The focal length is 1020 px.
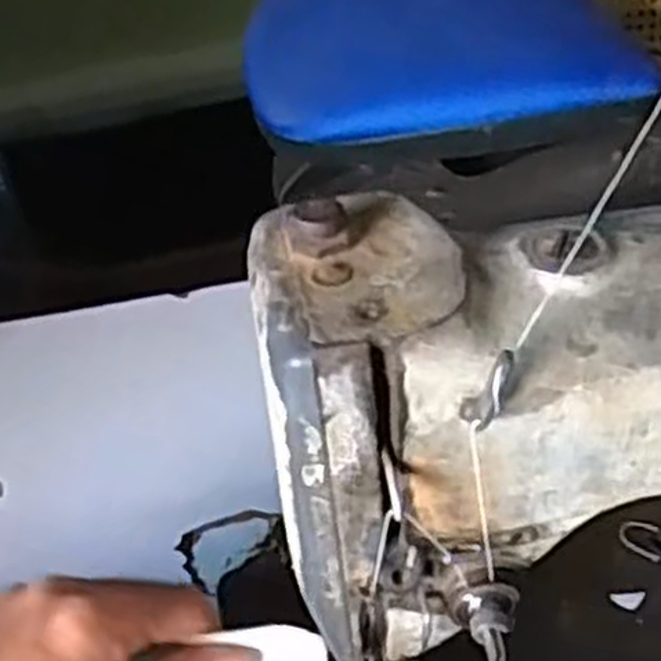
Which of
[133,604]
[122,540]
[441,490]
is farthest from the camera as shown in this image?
[122,540]

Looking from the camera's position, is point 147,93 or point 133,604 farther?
point 147,93

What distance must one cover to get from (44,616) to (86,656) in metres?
0.023

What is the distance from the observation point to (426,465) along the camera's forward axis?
0.290m

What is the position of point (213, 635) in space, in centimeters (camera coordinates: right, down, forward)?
(-4.5, 11.8, 39.1)

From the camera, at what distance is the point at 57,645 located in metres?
0.349

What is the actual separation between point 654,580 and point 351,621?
206 millimetres

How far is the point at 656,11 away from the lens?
1.184 m

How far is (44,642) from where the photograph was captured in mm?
350

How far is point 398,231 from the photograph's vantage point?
299 millimetres

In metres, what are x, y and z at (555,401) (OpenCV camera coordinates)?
(0.063, 0.020, 0.283)

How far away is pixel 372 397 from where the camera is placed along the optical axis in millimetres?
273

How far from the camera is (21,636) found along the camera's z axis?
353 millimetres

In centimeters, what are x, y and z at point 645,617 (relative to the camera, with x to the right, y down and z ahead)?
(14.7, 13.4, 46.4)

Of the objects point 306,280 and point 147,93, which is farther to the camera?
point 147,93

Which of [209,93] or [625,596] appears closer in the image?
[625,596]

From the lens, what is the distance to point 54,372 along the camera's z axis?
649 mm

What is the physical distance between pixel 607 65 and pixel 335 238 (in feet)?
1.929

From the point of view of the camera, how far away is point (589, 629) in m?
0.462

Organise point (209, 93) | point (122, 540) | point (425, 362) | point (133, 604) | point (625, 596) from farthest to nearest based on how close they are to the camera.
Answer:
point (209, 93) > point (122, 540) > point (625, 596) > point (133, 604) > point (425, 362)

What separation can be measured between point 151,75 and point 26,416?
1243mm

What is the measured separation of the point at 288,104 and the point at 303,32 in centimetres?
8.0

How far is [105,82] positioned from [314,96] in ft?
3.212
